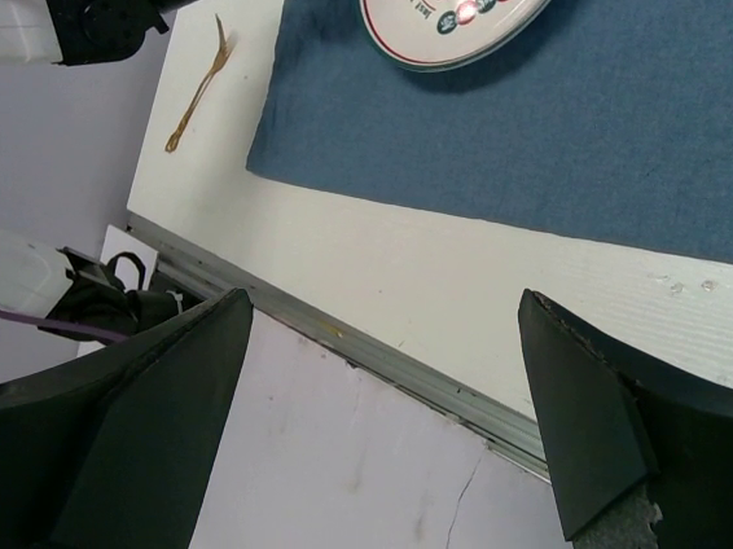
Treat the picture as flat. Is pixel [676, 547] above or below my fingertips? Below
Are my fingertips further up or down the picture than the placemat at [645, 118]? Down
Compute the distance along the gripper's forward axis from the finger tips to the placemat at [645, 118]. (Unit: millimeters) 158
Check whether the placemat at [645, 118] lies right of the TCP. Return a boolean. True
